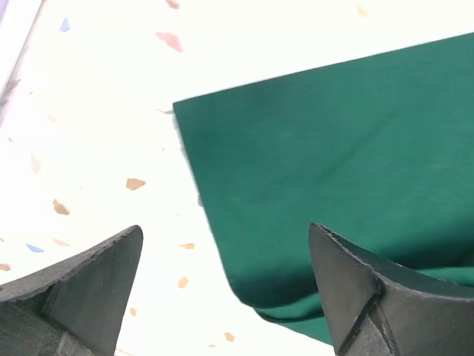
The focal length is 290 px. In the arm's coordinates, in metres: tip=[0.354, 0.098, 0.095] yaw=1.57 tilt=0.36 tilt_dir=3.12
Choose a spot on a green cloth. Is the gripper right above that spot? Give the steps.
Green cloth: pixel (358, 147)
Going straight down, the gripper lands at: (229, 164)
Error right in the picture ≈ 0.096 m
Error up in the picture ≈ 0.014 m
Picture right, in the arm's axes = (cos(yaw), sin(yaw)) = (cos(1.57), sin(1.57)) = (0.001, 1.000)
Picture up, in the arm's axes = (-sin(yaw), cos(yaw)) = (-1.000, 0.001)
Move = error right × picture right + error up × picture up = 0.096 × (0.001, 1.000) + 0.014 × (-1.000, 0.001) = (-0.014, 0.096) m
Target = tip + move = (0.354, 0.098) + (-0.014, 0.096) = (0.340, 0.194) m
Distance to move = √((-0.014)² + 0.096²) = 0.097 m
Lined up (within 0.02 m)? 0.097 ≥ 0.02, so no
